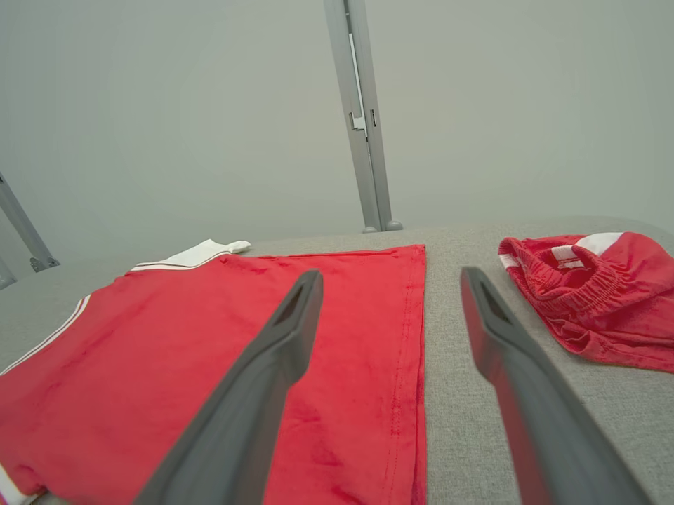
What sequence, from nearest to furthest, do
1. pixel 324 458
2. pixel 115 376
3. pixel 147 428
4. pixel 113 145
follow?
pixel 324 458 → pixel 147 428 → pixel 115 376 → pixel 113 145

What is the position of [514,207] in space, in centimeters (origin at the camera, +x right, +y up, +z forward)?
(40.9, 10.3, 74.6)

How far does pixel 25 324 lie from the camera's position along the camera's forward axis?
1.517 ft

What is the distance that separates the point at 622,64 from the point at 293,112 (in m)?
0.652

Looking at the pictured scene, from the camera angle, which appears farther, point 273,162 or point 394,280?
point 273,162

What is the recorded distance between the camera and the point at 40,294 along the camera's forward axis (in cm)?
54.3

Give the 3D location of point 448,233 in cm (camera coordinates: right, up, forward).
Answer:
(15.5, 2.7, 46.2)

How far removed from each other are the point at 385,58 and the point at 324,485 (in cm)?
70.1

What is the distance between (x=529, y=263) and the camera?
0.903 feet

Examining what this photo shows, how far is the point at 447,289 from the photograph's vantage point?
1.121 ft

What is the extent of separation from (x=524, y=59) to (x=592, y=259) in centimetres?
54.2

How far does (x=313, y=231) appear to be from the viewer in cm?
86.1

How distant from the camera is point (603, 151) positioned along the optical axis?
2.133 ft

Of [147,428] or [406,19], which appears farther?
[406,19]

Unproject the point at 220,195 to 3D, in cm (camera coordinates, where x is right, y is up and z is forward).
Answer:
(-27.5, 13.8, 86.2)

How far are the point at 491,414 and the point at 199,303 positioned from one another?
31.8cm

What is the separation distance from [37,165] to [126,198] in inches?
9.42

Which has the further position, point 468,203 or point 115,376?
point 468,203

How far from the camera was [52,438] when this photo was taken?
0.279 m

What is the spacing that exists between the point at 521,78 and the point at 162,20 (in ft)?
2.349

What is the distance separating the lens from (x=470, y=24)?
1.982ft

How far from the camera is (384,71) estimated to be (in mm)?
673

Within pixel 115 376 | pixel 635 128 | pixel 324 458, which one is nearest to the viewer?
pixel 324 458
